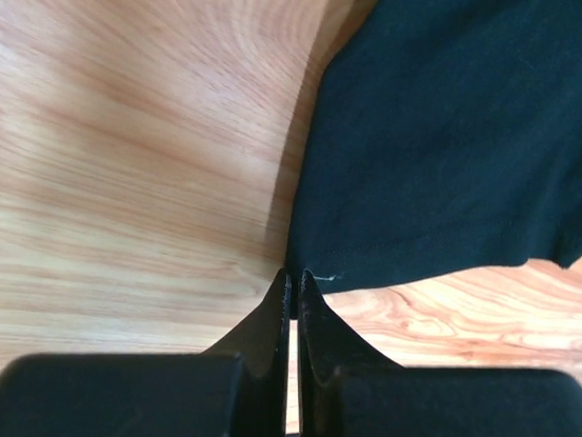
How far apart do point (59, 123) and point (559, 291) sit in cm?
28.0

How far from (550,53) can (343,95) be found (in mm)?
88

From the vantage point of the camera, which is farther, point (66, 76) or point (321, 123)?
point (321, 123)

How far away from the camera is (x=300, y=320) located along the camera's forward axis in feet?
0.330

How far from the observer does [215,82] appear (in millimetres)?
107

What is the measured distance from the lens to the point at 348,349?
0.082 meters

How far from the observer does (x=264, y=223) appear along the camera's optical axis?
135 millimetres

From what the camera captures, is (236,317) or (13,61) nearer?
(13,61)

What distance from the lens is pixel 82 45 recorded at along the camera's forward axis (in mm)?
92

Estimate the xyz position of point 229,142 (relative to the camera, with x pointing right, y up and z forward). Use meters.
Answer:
(-0.017, 0.021, 0.117)

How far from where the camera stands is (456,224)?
0.179 meters

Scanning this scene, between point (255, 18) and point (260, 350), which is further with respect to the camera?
point (255, 18)

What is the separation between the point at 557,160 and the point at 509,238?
0.136ft

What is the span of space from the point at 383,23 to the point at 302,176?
0.165 feet

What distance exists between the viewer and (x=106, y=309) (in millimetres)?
126

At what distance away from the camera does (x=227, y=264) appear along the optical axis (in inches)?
5.38

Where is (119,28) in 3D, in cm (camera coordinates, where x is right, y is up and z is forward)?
(-3.8, 4.3, 9.3)
